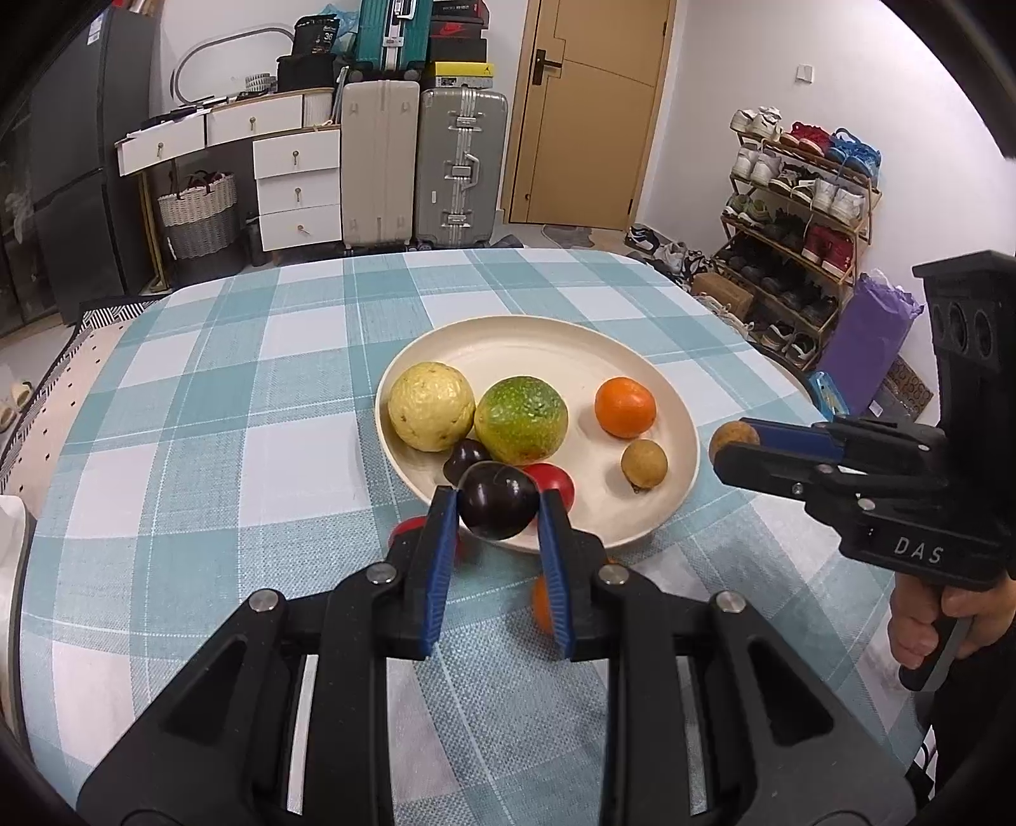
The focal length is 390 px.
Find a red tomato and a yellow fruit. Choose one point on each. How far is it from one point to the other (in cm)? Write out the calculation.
Red tomato: at (548, 477), depth ≈ 18.1 cm
Yellow fruit: at (432, 405), depth ≈ 19.0 cm
Difference across the image ≈ 6.5 cm
Depth difference = 19.0 − 18.1 = 0.9 cm
Distance = √(difference across the image² + depth difference²) = √(6.5² + 0.9²) = 6.6 cm
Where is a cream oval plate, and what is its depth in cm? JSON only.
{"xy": [495, 348], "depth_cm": 29.4}
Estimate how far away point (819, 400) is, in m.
0.678
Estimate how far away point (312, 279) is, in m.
0.380
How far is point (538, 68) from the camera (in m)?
1.474
